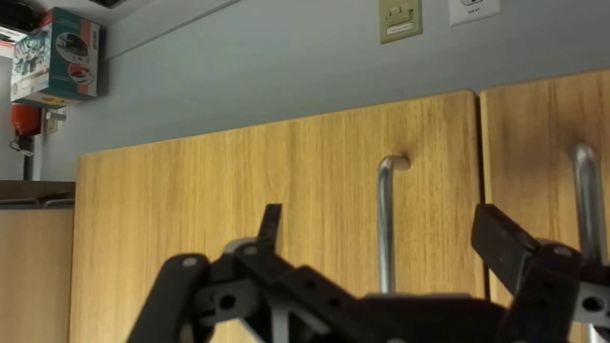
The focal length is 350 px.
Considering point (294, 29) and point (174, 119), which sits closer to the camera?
point (294, 29)

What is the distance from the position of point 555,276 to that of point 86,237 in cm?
46.3

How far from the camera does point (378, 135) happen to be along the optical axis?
214 mm

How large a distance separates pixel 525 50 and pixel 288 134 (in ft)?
1.365

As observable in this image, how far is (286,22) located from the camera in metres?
0.733

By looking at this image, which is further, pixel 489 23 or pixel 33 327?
pixel 489 23

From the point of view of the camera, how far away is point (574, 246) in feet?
0.513

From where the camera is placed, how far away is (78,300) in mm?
423

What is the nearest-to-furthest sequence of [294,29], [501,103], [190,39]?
[501,103], [294,29], [190,39]

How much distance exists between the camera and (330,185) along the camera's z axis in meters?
0.231

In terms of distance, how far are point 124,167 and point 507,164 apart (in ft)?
1.175

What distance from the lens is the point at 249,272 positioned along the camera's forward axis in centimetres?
10.6

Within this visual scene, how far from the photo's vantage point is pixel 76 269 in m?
0.428

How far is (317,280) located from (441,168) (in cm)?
12.5

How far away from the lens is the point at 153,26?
1022 millimetres

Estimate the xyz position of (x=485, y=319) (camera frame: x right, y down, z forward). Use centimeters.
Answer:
(4.5, 3.7, 8.7)

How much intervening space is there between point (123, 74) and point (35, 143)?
0.697 metres

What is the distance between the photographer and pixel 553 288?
90 mm

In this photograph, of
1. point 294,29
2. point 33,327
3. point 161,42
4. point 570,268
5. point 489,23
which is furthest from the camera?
point 161,42

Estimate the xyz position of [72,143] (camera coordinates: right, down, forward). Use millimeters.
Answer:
(-868, -107, 1299)

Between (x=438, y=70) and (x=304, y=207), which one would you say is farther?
(x=438, y=70)

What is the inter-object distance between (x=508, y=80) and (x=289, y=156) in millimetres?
401

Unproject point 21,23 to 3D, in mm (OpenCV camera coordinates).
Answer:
(-843, -439, 1036)
